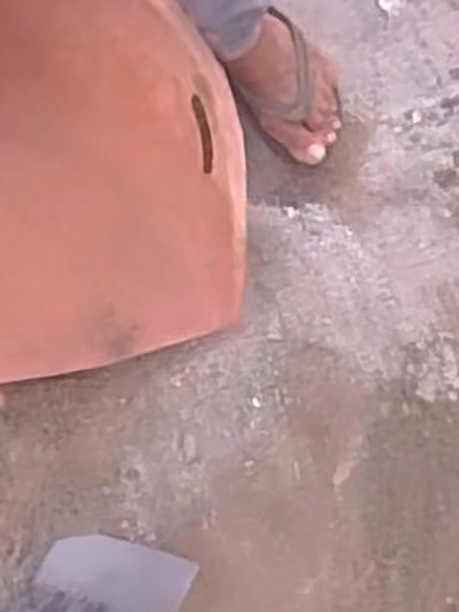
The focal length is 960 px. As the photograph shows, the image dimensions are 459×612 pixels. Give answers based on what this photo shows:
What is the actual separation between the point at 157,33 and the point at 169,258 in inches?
9.53

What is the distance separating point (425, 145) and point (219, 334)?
1.152 feet

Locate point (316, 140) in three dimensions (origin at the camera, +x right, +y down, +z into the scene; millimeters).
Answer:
(94, -177, 1064)

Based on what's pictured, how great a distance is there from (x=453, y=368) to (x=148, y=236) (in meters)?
0.35

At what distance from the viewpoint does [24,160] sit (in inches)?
39.92

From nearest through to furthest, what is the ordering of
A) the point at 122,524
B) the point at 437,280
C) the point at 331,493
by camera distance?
the point at 122,524 < the point at 331,493 < the point at 437,280

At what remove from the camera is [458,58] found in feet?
3.86

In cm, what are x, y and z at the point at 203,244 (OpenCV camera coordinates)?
(-2.7, -6.2, 100.1)

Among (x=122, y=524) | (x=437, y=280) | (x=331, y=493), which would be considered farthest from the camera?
(x=437, y=280)

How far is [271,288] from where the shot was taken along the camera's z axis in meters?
1.01

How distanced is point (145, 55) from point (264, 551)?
0.53m

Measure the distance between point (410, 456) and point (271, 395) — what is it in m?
0.15

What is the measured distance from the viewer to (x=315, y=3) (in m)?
1.09

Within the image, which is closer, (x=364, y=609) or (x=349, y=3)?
(x=364, y=609)

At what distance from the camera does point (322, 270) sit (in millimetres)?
1029

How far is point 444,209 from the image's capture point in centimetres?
111.3

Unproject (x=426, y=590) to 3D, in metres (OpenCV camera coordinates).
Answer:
(0.189, 0.273, 0.906)

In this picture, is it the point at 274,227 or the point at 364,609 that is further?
the point at 274,227

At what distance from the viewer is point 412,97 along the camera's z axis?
1.13 m

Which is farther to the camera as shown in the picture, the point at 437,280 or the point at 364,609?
the point at 437,280

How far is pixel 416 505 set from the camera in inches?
36.94

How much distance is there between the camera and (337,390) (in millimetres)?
983

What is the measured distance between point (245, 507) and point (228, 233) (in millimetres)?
277
